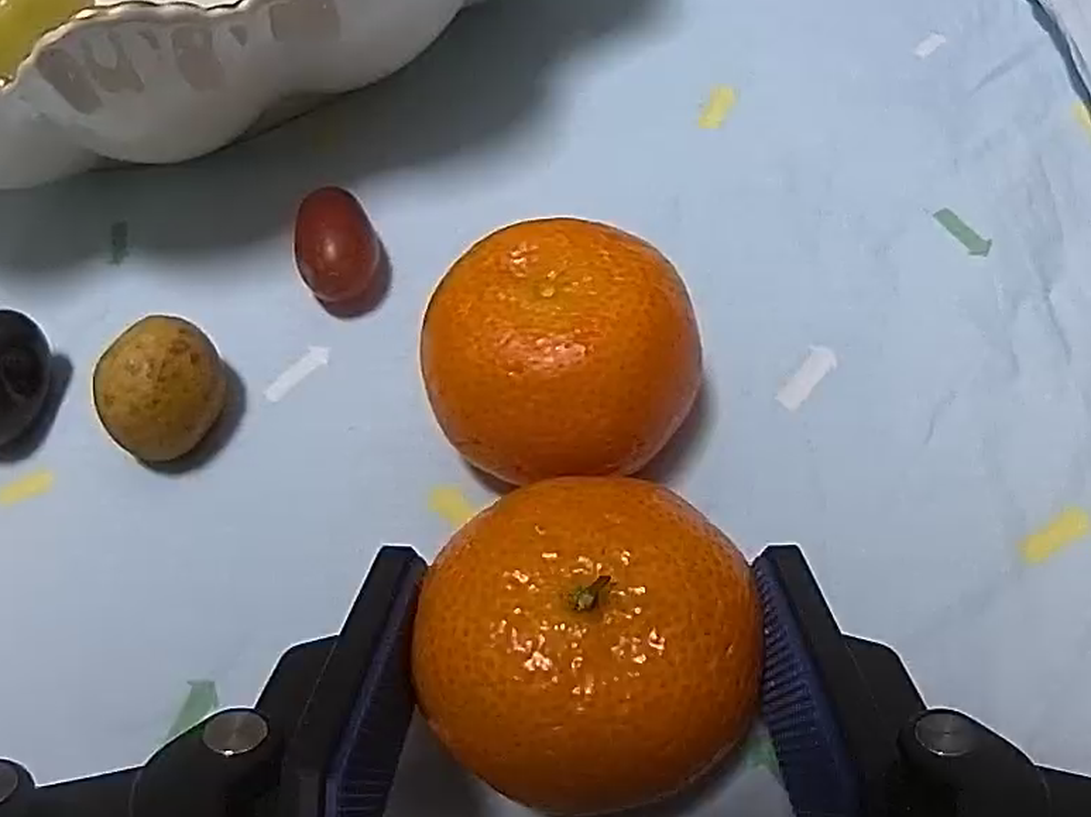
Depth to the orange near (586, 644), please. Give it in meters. In camera coordinates, the orange near (586, 644) has a depth of 0.092 m.
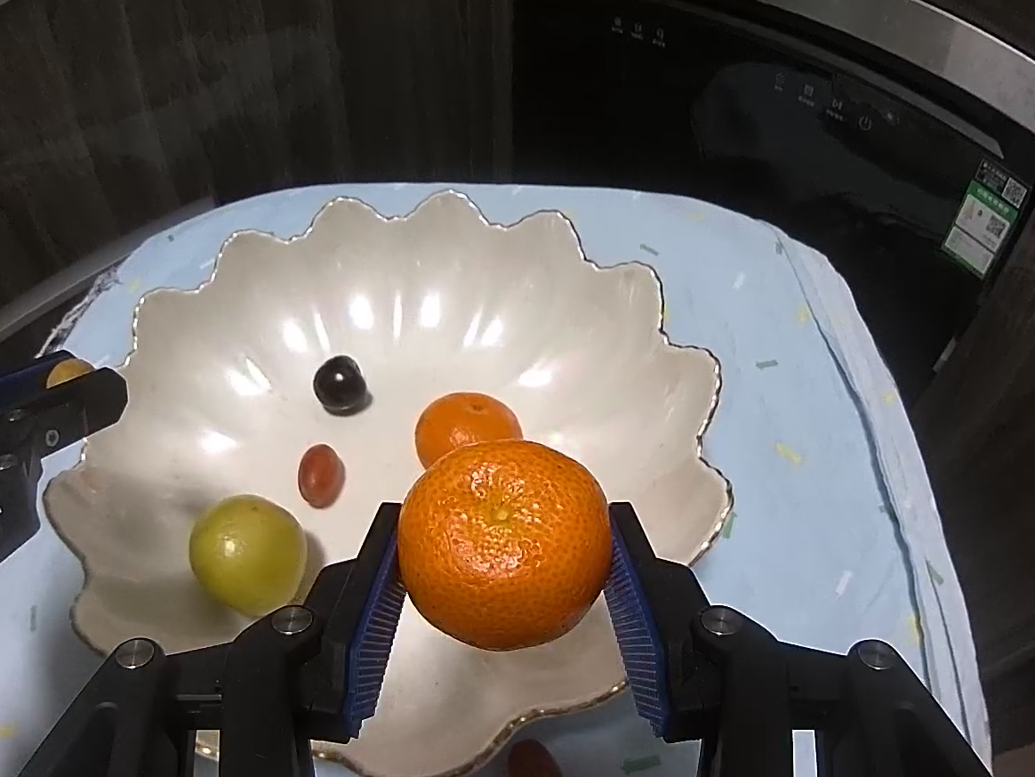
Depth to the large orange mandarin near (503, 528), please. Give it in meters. In camera coordinates, the large orange mandarin near (503, 528) has a depth of 0.093 m.
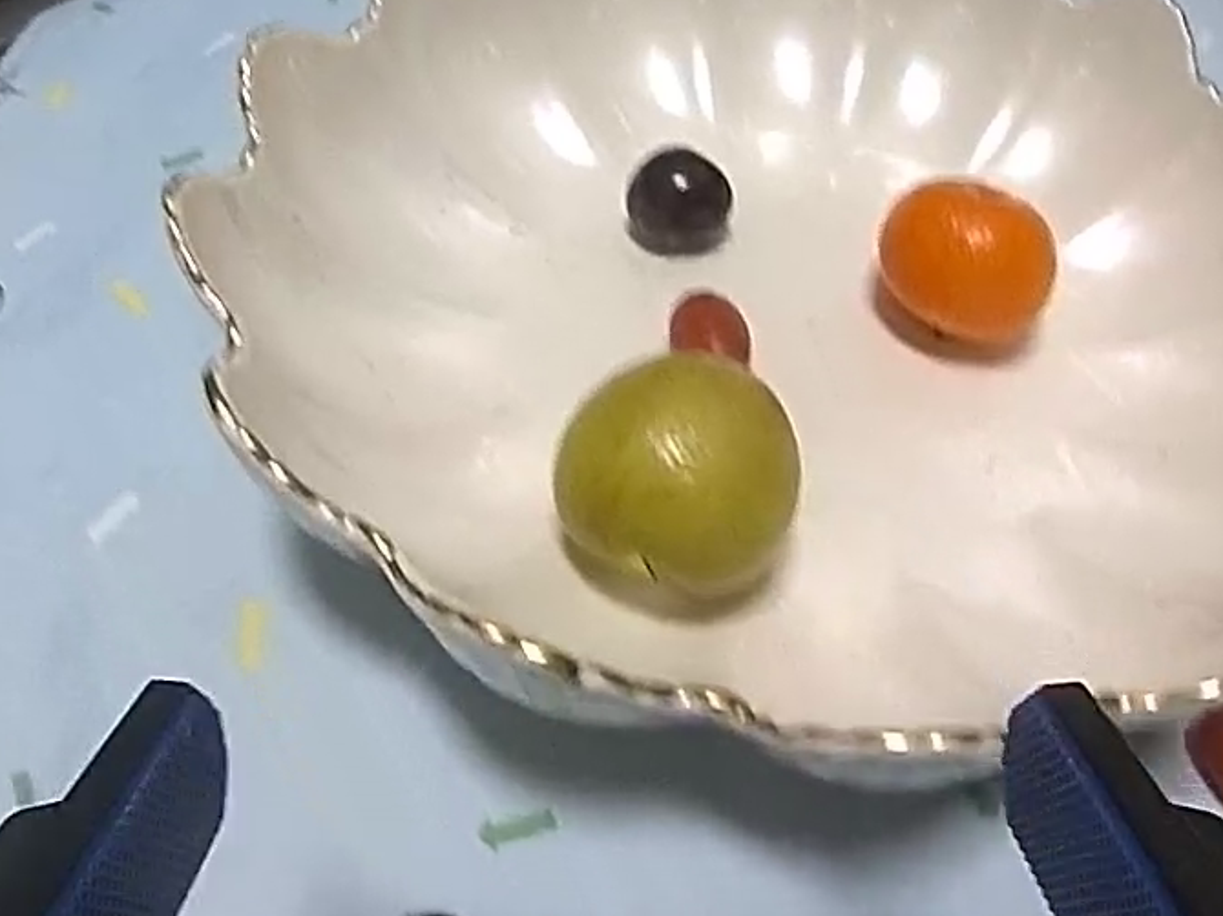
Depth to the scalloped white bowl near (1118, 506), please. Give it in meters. In camera coordinates, the scalloped white bowl near (1118, 506) has a depth of 0.241 m.
